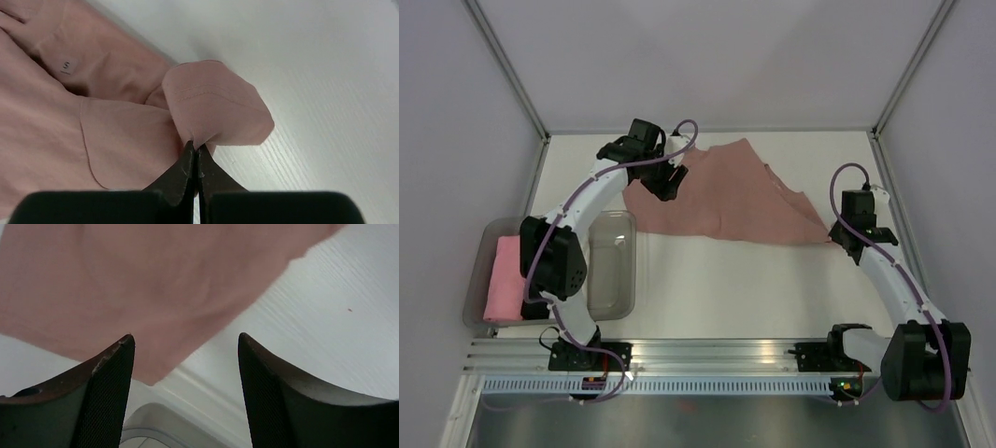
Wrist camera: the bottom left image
Question: Is the arm lined up on the t-shirt located at 161,240, give or take 3 cm? (Y/N)
Answer: N.

Question: After going 8.8 cm forward, am I still short of the t-shirt located at 161,240? (Y/N)
Answer: Y.

